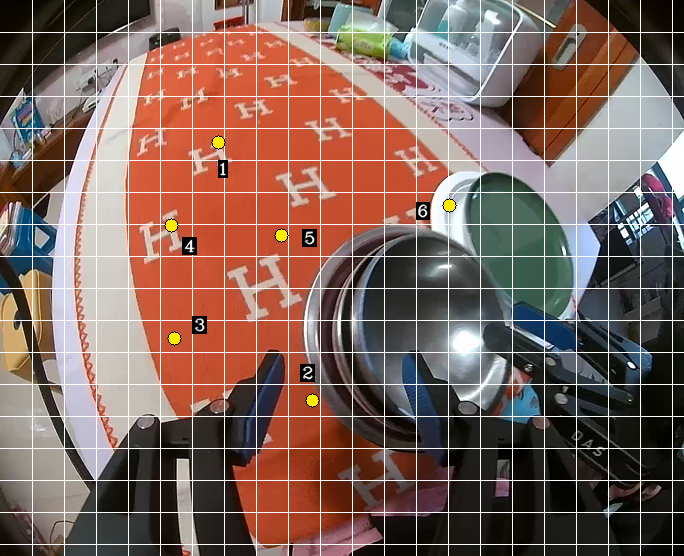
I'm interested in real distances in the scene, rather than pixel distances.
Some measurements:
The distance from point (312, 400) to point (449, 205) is 0.225 m.
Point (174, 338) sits 0.171 m from the camera.
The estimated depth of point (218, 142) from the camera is 0.249 m.
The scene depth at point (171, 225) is 0.202 m.
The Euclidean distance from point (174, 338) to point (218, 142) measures 0.225 m.
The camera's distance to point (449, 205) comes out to 0.247 m.
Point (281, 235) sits 0.218 m from the camera.
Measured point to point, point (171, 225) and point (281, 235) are 0.109 m apart.
